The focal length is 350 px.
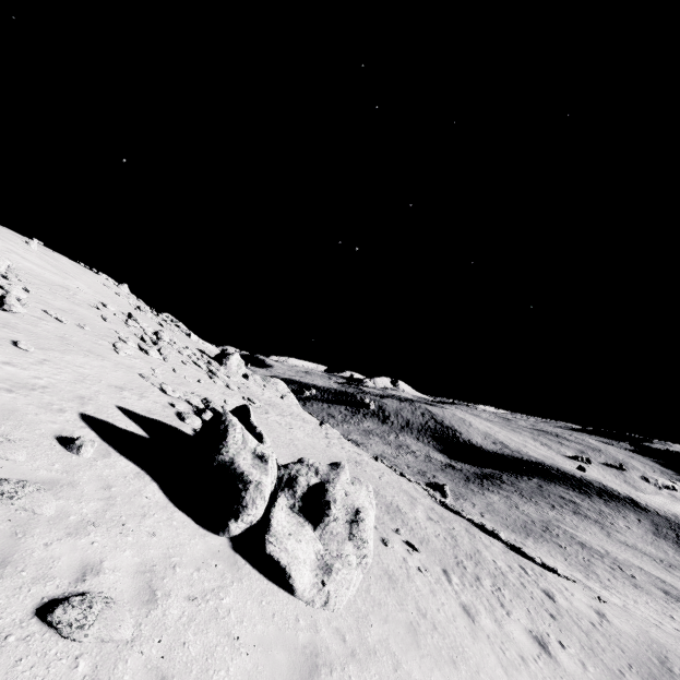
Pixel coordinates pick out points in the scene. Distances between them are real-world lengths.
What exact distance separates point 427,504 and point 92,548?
2211cm

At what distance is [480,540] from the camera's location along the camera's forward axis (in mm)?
21198

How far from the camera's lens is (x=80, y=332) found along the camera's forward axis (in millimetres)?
15955

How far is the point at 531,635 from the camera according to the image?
12999 mm

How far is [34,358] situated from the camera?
1118cm

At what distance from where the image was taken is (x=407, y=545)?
15574 millimetres

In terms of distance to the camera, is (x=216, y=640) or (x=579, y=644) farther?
(x=579, y=644)

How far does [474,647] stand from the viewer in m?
10.4

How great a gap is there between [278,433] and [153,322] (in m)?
19.4

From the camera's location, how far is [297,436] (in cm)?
2492

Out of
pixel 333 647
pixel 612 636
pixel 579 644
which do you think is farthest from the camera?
pixel 612 636

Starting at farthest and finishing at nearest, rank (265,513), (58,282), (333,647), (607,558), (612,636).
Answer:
(607,558) > (58,282) > (612,636) > (265,513) > (333,647)

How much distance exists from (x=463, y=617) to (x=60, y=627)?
1209 centimetres

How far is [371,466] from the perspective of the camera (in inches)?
1111

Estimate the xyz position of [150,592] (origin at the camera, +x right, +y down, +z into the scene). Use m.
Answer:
(-3.31, 4.41, 6.07)

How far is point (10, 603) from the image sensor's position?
4722 millimetres

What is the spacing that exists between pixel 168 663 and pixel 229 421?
5487mm

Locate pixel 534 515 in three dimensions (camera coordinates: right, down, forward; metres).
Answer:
(27.13, 24.70, 48.54)

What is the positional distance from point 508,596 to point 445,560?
9.34ft

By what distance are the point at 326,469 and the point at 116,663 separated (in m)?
6.99

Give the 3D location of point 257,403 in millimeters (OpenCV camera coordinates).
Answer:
(-6485, 5038, 27303)

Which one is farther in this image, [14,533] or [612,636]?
[612,636]
